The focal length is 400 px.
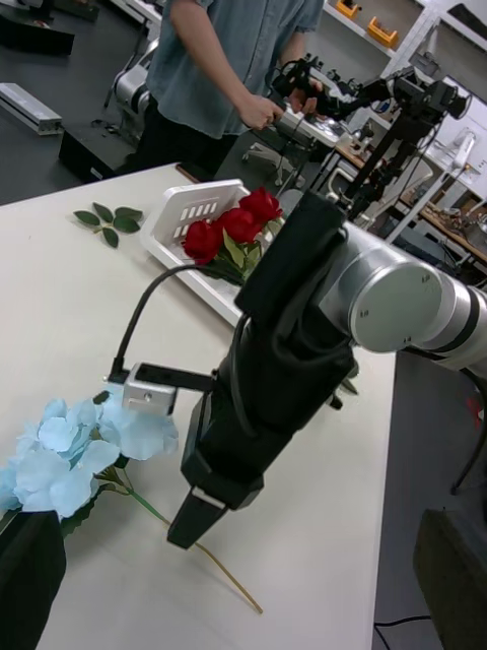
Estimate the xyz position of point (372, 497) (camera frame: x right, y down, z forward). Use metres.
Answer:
(0.190, 0.249, 0.571)

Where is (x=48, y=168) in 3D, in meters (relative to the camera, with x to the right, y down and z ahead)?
(-1.044, -0.850, 2.135)

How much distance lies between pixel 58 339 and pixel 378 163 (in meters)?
0.984

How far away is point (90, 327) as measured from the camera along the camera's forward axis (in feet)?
1.744

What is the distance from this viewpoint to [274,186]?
368.7cm

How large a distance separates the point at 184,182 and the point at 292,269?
0.830 meters

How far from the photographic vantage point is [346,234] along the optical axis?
10.30 inches

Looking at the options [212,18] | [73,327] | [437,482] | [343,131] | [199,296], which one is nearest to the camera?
[73,327]

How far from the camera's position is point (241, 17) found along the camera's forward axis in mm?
1006

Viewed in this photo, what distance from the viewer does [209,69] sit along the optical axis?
0.993 metres

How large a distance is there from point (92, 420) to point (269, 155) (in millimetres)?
3963

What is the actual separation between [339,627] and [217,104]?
1.190 meters

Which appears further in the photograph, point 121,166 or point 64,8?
point 64,8

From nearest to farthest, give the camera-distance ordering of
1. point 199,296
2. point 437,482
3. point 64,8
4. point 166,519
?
1. point 166,519
2. point 199,296
3. point 437,482
4. point 64,8

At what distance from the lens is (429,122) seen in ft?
3.146

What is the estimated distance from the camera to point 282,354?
0.884 feet

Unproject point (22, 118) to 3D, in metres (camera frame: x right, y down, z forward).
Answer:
(-1.275, -1.208, 2.296)

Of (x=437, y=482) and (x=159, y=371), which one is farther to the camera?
(x=437, y=482)

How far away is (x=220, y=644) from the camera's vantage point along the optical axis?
0.354 meters

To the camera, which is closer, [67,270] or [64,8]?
[67,270]

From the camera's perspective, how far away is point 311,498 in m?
0.517

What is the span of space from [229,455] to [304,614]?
239 millimetres

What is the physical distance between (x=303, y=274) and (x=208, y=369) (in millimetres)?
354
